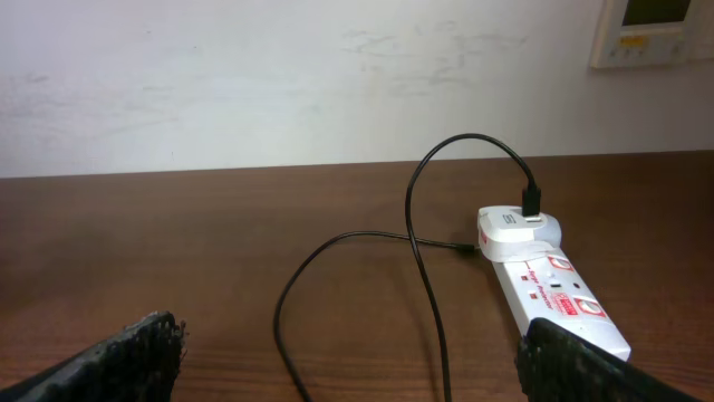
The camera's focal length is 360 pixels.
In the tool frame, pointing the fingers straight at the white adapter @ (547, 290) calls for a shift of 16.1 centimeters to the right and 12.3 centimeters down.
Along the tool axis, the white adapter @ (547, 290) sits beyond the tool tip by 17.2 centimeters.
